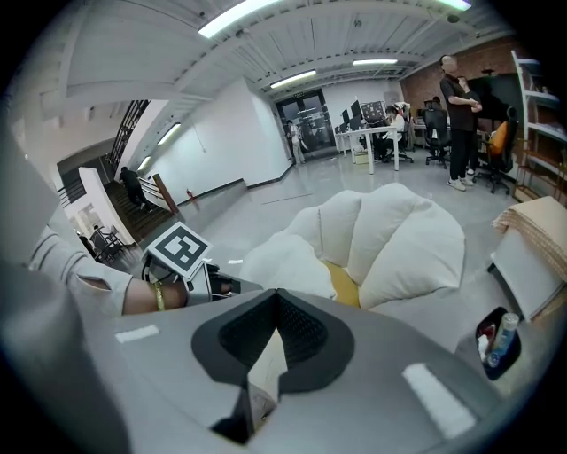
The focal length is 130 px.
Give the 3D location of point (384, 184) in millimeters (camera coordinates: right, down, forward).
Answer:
(1403, -552, 1552)

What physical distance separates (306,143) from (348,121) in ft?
7.618

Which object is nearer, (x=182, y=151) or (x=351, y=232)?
(x=351, y=232)

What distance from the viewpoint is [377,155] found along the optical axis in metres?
2.473

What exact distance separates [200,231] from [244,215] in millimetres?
878

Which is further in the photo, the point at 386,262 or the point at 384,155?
the point at 384,155

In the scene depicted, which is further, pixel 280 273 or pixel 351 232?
pixel 351 232

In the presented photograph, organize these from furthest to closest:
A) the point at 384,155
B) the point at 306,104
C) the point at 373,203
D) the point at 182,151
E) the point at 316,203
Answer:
the point at 306,104 > the point at 182,151 > the point at 384,155 > the point at 316,203 > the point at 373,203

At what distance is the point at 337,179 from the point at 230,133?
2.961 meters

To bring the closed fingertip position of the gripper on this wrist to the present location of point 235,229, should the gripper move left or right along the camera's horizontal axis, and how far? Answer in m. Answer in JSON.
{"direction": "left", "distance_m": 0.652}

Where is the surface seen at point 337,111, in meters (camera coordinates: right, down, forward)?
(1.977, -4.113, 3.793)

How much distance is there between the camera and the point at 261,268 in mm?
250

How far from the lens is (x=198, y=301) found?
134mm

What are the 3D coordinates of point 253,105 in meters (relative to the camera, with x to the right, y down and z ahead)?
(-0.688, -2.855, 2.557)

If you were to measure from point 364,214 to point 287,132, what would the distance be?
527.3 cm

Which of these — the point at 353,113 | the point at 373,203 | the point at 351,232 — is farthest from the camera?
the point at 353,113

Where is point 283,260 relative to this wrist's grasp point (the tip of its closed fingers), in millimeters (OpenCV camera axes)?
(10, 14, 140)

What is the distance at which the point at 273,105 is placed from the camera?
3.837 metres

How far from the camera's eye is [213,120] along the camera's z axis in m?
2.862

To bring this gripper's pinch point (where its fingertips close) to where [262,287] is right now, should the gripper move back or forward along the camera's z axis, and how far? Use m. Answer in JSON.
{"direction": "forward", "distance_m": 0.117}

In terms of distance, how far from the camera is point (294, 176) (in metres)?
3.349

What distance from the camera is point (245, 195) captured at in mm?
3257

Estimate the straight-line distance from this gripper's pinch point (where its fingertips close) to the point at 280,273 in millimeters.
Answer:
128

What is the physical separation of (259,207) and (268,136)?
7.374 ft

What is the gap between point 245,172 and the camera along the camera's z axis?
11.614 ft

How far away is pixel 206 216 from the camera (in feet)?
7.771

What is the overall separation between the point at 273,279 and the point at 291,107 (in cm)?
597.6
